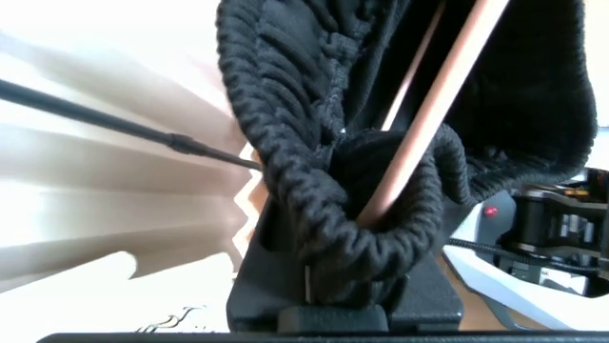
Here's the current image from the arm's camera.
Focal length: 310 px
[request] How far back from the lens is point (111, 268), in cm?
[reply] 63.0
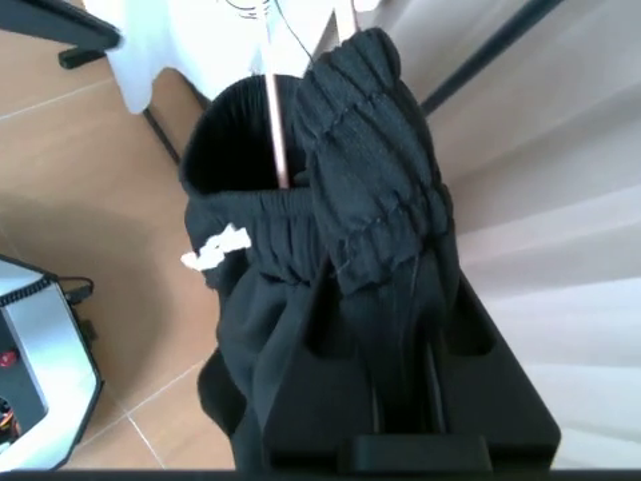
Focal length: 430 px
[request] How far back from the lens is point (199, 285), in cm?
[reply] 124.6
